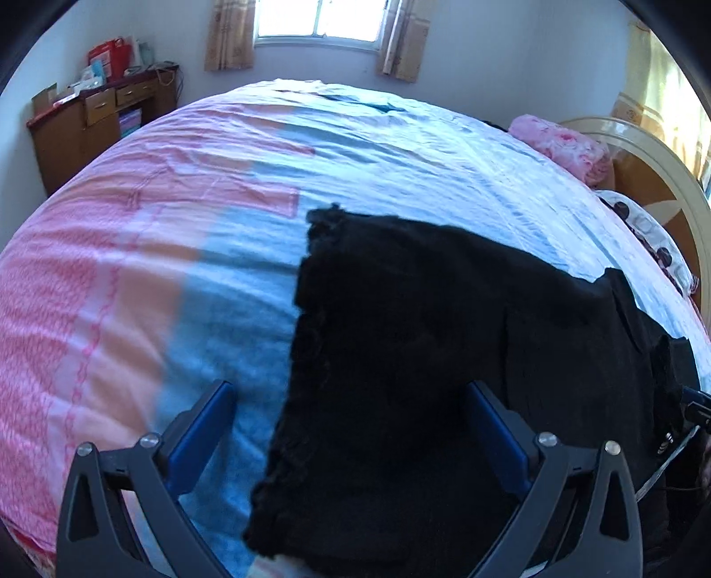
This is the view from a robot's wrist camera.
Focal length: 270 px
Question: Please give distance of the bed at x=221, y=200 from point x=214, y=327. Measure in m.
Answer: 0.102 metres

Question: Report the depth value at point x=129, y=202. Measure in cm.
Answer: Roughly 14.5 centimetres.

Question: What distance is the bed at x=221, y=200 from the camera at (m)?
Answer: Estimated at 0.168 metres.

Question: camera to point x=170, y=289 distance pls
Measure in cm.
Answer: 11.8 centimetres from the camera.

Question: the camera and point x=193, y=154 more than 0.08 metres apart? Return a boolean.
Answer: True

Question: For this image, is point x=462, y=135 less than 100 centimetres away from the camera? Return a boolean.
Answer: True

